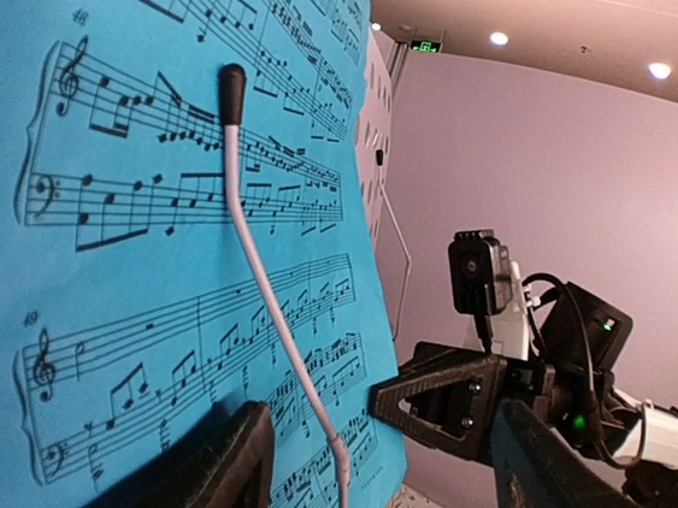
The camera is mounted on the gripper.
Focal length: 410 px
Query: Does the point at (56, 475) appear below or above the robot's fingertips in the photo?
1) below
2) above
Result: 1
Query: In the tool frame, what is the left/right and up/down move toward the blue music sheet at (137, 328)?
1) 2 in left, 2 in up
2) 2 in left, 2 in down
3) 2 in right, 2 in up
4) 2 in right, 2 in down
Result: 1
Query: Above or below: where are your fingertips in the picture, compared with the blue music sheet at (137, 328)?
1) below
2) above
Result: 1
